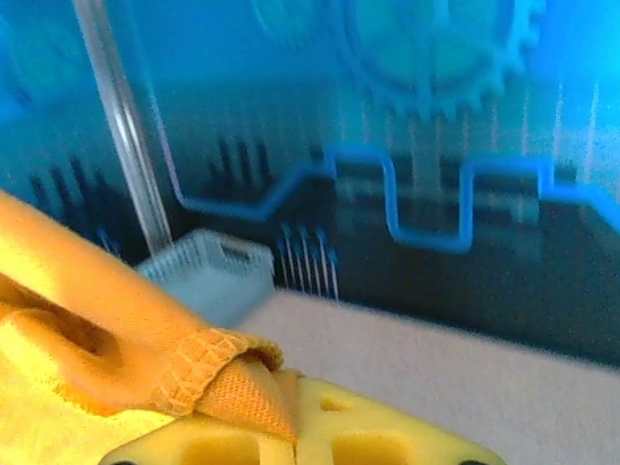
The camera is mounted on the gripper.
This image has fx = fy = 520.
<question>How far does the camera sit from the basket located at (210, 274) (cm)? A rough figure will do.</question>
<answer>108</answer>
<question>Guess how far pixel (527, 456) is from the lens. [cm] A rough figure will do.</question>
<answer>64</answer>
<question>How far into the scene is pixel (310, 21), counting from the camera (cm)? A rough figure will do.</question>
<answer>74</answer>
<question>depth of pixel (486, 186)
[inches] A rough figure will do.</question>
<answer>29</answer>
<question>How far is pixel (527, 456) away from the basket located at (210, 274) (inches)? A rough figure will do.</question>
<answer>26</answer>
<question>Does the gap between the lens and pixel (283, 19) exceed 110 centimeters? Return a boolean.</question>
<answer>False</answer>
